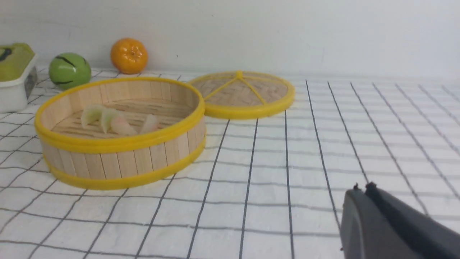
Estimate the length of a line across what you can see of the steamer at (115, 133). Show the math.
Actual size ≈ 20.3 cm
Endpoints: (41, 145), (204, 120)
Size in the image = √((204 − 41)² + (145 − 120)²) = 165 px
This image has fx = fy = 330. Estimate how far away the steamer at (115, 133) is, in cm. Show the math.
Depth = focal length × actual size ÷ size in the image = 330 × 20.3 ÷ 165 = 40.6 cm
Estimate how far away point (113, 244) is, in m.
0.321
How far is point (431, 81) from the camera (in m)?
0.723
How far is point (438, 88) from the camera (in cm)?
68.5
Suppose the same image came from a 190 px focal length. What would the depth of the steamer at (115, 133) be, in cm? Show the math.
Depth = focal length × actual size ÷ size in the image = 190 × 20.3 ÷ 165 = 23.4 cm
